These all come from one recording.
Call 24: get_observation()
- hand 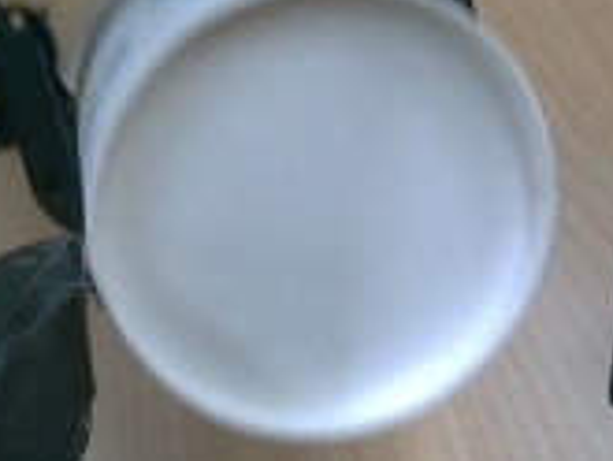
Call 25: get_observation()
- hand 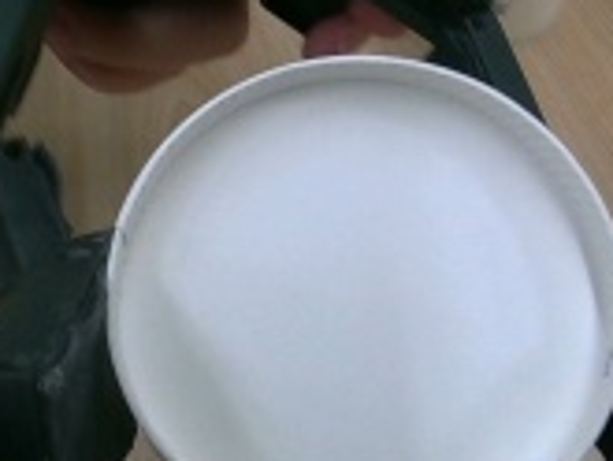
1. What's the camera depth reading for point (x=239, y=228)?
0.092 metres.
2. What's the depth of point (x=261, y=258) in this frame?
0.091 metres.
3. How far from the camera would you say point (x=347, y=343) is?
0.088 metres.
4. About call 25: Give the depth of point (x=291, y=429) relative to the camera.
0.085 metres.
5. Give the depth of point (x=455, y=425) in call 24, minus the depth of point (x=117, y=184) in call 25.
-0.113 metres.
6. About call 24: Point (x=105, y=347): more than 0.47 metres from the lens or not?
Nope.
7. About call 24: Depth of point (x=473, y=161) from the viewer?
0.116 metres.
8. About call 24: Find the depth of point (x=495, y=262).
0.124 metres.
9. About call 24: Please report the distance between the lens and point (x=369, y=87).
0.109 metres.
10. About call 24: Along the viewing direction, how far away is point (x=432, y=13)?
0.107 metres.
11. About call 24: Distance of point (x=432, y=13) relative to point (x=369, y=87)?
0.013 metres.
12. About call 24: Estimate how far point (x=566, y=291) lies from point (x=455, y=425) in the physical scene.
0.053 metres.
